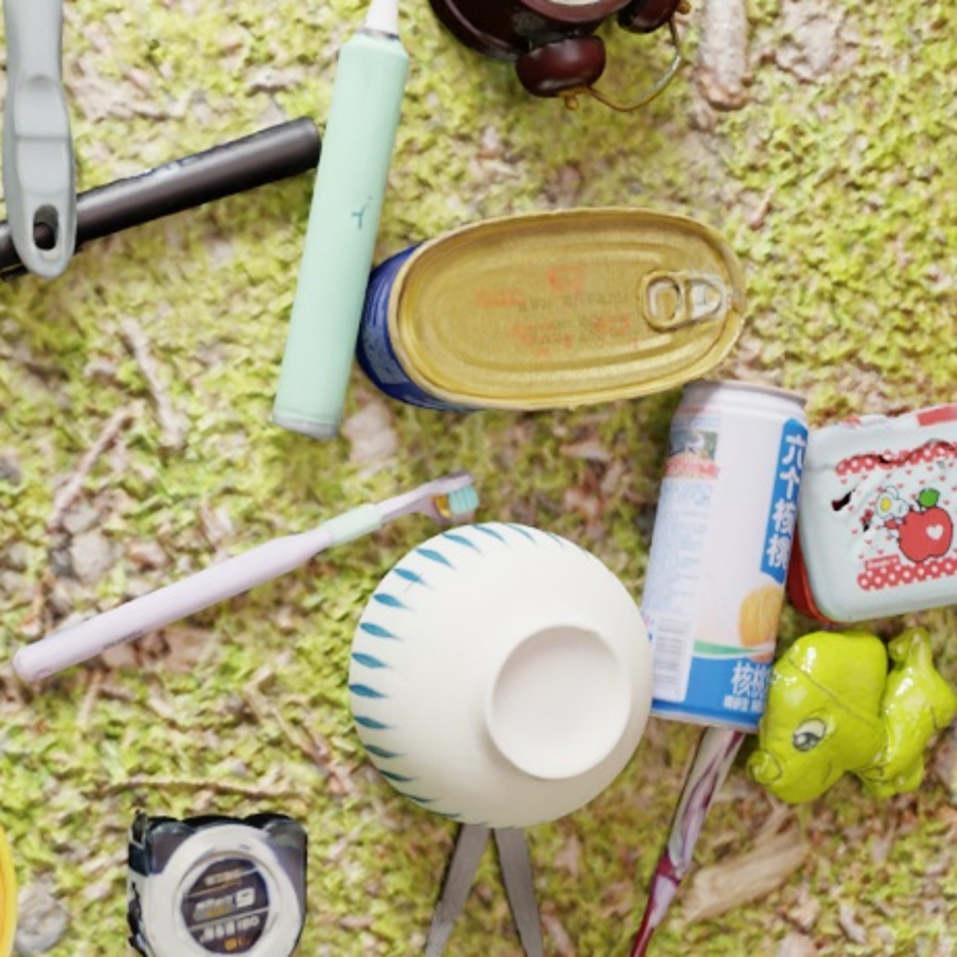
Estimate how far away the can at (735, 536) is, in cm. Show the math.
Opposite edges: (746, 384), (693, 723)
Physical size parallel to the image plane ≈ 13.6 cm
Size in the image = √((746 - 693)² + (723 - 384)²) = 343 px
Focal length ≈ 1900 px
Distance from the camera = focal length · physical size / size in the image = 1900 · 13.6 / 343 = 75.3 cm
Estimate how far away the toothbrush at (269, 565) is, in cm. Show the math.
Opposite edges: (12, 665), (476, 489)
Physical size parallel to the image plane ≈ 18.6 cm
Size in the image = √((476 - 12)² + (665 - 489)²) = 496 px
Distance from the camera = focal length · physical size / size in the image = 1900 · 18.6 / 496 = 71.2 cm
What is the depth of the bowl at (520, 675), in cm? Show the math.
Opposite edges: (500, 522), (500, 829)
Physical size parallel to the image plane ≈ 11.4 cm
Size in the image = 829 - 522 = 307 px
Distance from the camera = focal length · physical size / size in the image = 1900 · 11.4 / 307 = 70.6 cm
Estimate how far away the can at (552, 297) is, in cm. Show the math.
Opposite edges: (359, 329), (747, 299)
Physical size parallel to the image plane ≈ 14.9 cm
Size in the image = √((747 - 359)² + (329 - 299)²) = 389 px
Distance from the camera = focal length · physical size / size in the image = 1900 · 14.9 / 389 = 72.8 cm
